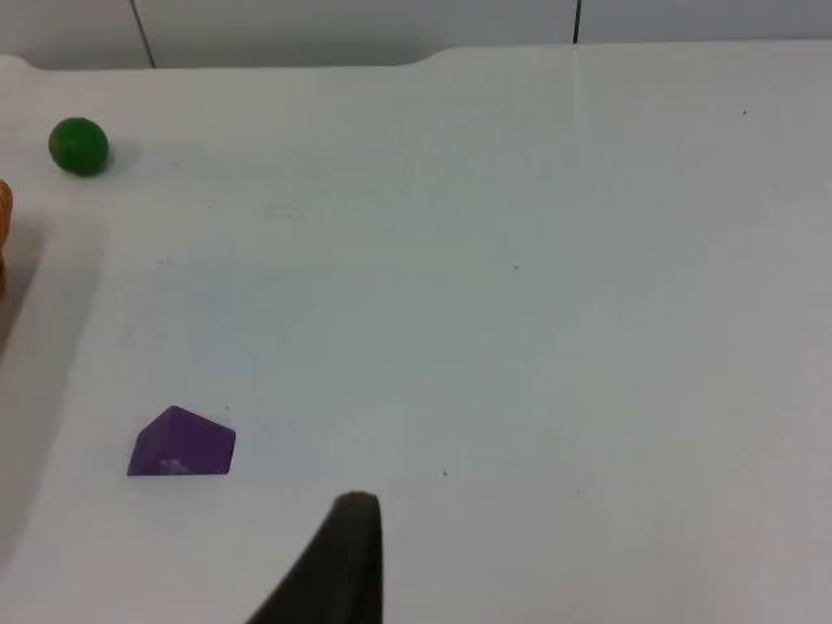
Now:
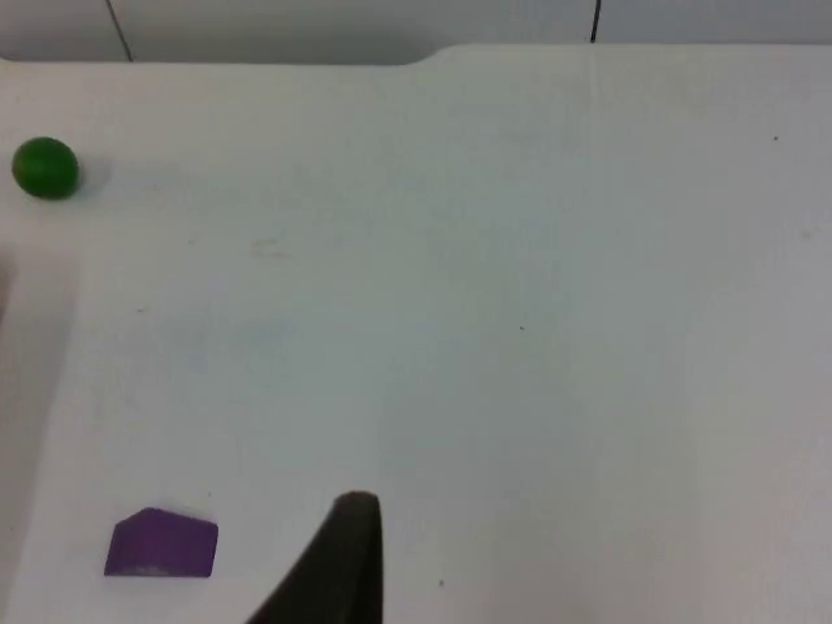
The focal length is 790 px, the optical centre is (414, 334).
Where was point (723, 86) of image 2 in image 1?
[698, 72]
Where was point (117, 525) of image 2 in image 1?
[141, 434]
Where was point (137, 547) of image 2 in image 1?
[160, 445]
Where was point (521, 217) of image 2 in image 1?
[516, 179]
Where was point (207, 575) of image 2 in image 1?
[225, 472]
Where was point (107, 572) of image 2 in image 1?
[130, 473]
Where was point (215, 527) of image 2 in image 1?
[233, 433]
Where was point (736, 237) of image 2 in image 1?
[715, 189]
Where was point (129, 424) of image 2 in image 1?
[153, 353]
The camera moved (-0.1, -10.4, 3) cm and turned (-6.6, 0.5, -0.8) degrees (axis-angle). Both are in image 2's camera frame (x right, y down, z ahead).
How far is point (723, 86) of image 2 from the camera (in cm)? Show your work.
In image 1: (698, 72)
Lens distortion: small
Without the rotation = (698, 72) rotated by (6.6, -0.5, 0.8) degrees = (708, -28)
Disparity in y = -28 - 86 = -114 px
Pixels from centre = -28 - 334 = -362 px
Depth = (focal length * move down - pixels from centre * move ahead) / disparity = (790 * (-10.4) - (-362) * 3) / (-114) = (-8216 - (-1086)) / (-114) = -7130 / (-114) = 62.5 cm
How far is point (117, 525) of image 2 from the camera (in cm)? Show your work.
In image 1: (141, 434)
Lens distortion: small
Without the rotation = (141, 434) rotated by (6.6, -0.5, 0.8) degrees = (135, 339)
Disparity in y = 339 - 525 = -186 px
Pixels from centre = 339 - 334 = 5 px
Depth = (focal length * move down - pixels from centre * move ahead) / disparity = (790 * (-10.4) - 5 * 3) / (-186) = (-8216 - 15) / (-186) = -8231 / (-186) = 44.3 cm
